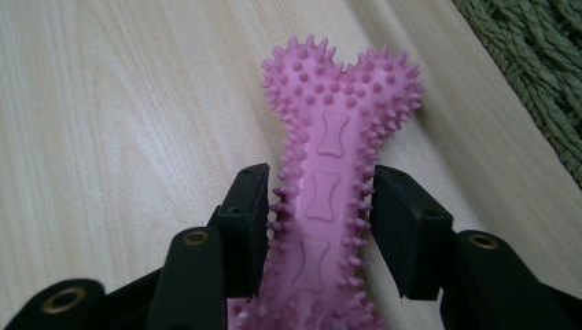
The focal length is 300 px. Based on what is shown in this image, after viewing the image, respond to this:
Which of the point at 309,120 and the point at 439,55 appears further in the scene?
the point at 439,55

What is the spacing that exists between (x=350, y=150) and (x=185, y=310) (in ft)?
0.182

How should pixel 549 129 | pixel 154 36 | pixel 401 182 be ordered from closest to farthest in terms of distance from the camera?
pixel 401 182, pixel 549 129, pixel 154 36

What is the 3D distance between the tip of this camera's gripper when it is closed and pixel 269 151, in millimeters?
26

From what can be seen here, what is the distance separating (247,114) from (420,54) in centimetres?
8.2

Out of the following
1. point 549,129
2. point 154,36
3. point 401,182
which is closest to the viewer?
point 401,182

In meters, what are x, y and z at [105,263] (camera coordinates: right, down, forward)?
(-0.075, 0.040, 0.120)

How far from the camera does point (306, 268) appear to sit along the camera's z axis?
74mm

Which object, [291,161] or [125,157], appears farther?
[125,157]

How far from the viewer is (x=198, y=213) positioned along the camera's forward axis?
122 millimetres

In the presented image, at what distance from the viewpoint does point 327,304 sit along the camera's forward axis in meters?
0.073

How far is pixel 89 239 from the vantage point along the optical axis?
0.122 metres

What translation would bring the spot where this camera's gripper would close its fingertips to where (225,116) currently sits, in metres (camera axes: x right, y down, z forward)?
(-0.037, -0.028, 0.020)

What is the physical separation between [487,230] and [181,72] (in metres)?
0.146

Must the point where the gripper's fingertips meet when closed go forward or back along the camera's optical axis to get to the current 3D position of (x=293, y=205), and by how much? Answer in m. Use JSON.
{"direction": "back", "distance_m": 0.033}

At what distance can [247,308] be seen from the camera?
0.073 metres

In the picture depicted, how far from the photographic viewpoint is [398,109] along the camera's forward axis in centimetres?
8.9

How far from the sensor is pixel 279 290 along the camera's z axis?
73 mm

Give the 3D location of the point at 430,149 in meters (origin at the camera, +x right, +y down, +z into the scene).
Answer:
(0.058, -0.006, 0.124)

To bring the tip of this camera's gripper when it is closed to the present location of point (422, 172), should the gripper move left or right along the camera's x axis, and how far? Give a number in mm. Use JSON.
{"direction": "right", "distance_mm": 45}

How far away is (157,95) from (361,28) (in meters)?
0.099

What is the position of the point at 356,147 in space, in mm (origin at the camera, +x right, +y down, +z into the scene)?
(18, -5, 83)

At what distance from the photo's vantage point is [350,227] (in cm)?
7.8

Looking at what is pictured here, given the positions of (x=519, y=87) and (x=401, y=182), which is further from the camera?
(x=519, y=87)

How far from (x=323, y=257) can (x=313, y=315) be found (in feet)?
0.045

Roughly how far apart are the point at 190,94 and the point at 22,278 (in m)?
0.101

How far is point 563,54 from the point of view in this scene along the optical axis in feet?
0.336
